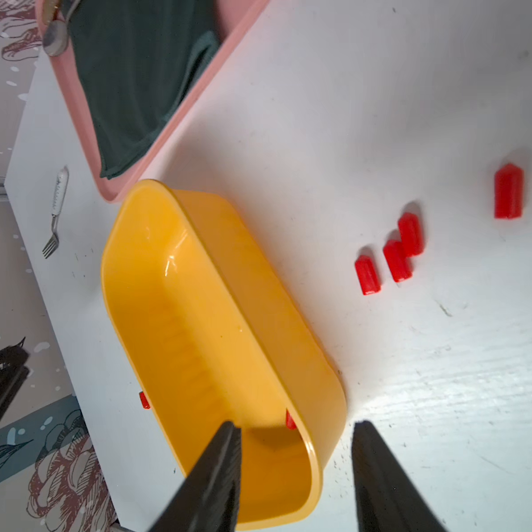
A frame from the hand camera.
Q: Along its longest axis, how long is the box at pixel <197, 324>?
A: 9.5 in
Q: Find the depth of the fork at pixel <55, 208>.
A: 19.1 in
